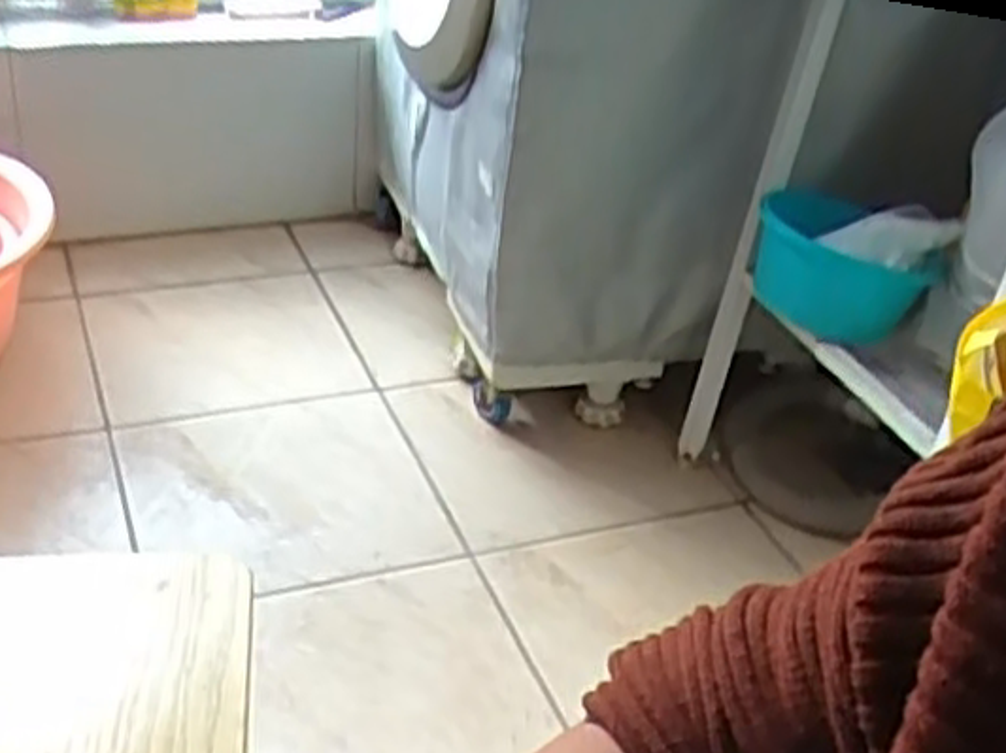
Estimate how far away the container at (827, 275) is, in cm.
118.8
